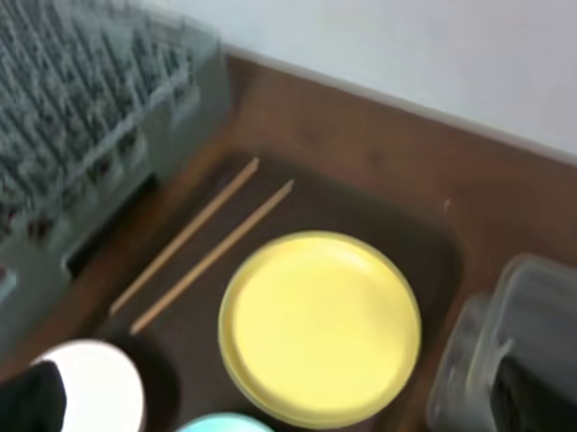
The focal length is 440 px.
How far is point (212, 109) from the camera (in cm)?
55.4
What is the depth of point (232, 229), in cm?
48.9
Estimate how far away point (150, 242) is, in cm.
48.6
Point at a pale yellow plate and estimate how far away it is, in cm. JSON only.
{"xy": [319, 313], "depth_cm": 42.7}
